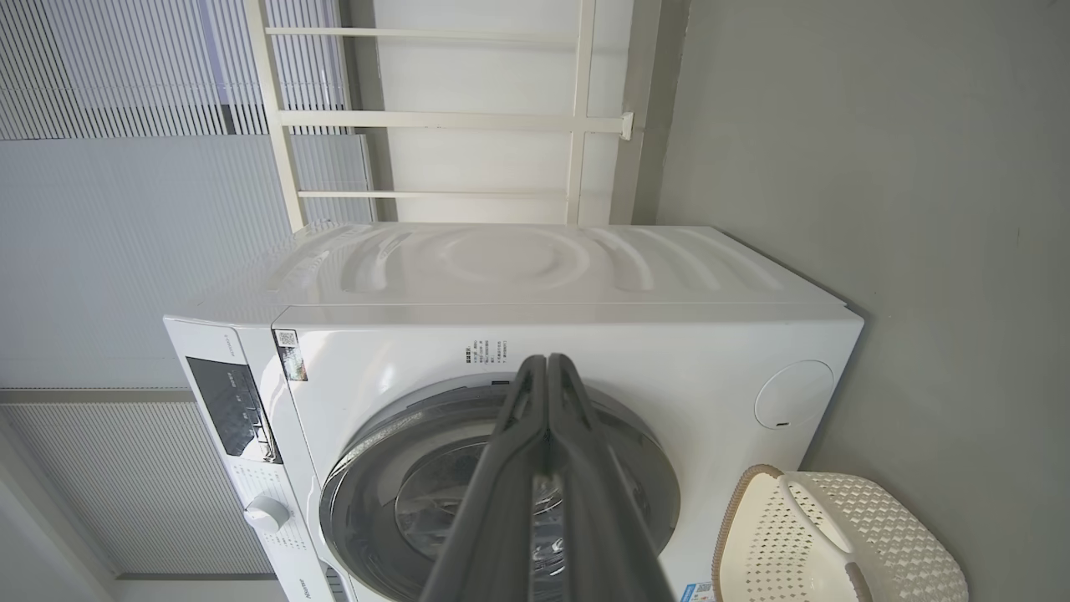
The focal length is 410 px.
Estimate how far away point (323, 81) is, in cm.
93.4
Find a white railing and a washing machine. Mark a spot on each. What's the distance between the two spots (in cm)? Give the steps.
White railing: at (578, 124), depth ~ 105.8 cm
Washing machine: at (354, 348), depth ~ 40.4 cm
Gap in the image plane ~ 58.2 cm
Depth gap = 105.8 - 40.4 = 65.4 cm
Straight-line distance = sqrt(gap in the image plane**2 + depth gap**2) = sqrt(58.2**2 + 65.4**2) = 87.5 cm
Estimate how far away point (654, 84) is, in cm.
100.7
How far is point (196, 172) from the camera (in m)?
0.993
